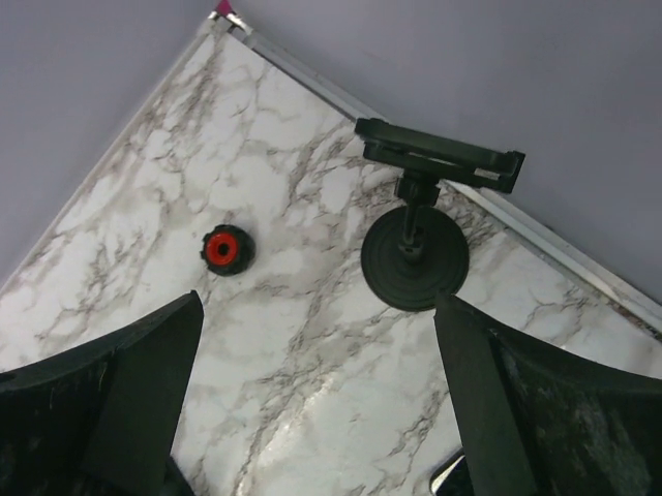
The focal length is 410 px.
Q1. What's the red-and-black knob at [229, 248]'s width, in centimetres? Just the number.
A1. 5.6

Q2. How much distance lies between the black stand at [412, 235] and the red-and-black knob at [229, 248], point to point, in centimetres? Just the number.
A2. 25.0

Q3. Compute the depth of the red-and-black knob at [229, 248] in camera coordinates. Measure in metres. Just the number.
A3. 0.459

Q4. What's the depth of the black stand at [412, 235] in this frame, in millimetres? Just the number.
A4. 278

